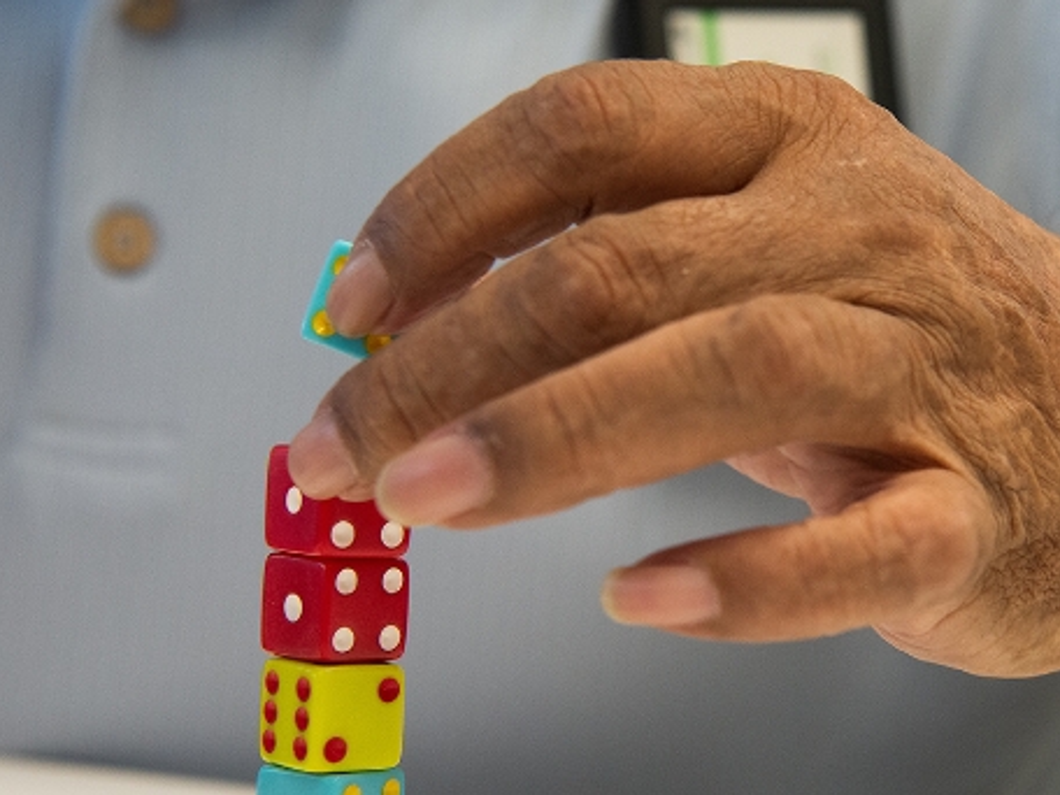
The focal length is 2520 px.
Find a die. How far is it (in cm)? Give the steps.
Location: (335, 607)
Endpoints: (263, 603), (405, 612)
Size in the image = √((405 - 263)² + (612 - 603)²) = 142 px
Real size ≈ 2.2 cm
Distance from the camera = focal length · real size / size in the image = 2520 · 2.2 / 142 = 39.0 cm
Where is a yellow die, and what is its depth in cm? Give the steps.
Location: (333, 714)
Endpoints: (263, 712), (403, 719)
Size in the image = √((403 - 263)² + (719 - 712)²) = 140 px
Real size ≈ 2.2 cm
Distance from the camera = focal length · real size / size in the image = 2520 · 2.2 / 140 = 39.6 cm
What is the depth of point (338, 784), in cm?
38.6
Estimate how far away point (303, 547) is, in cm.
38.6
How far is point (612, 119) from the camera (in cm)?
36.2
